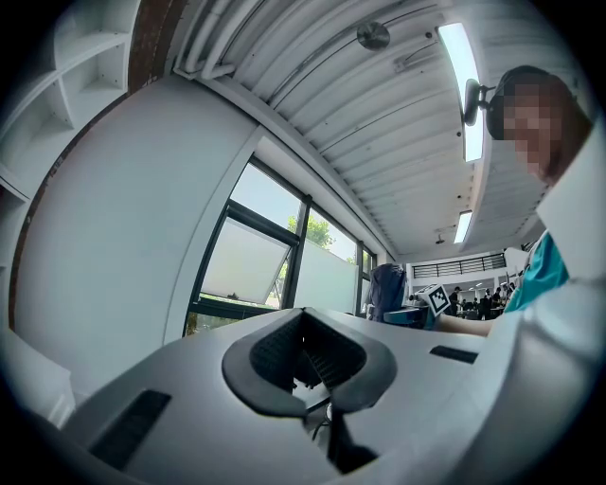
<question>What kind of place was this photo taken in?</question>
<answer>It was taken indoors, in a large room with a ribbed ceiling and long strip lights.</answer>
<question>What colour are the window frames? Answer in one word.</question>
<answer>Black</answer>
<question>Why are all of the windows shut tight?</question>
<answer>They aren't all shut, as one of the window panes is tilted open.</answer>
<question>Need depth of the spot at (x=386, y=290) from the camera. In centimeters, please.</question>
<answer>32</answer>
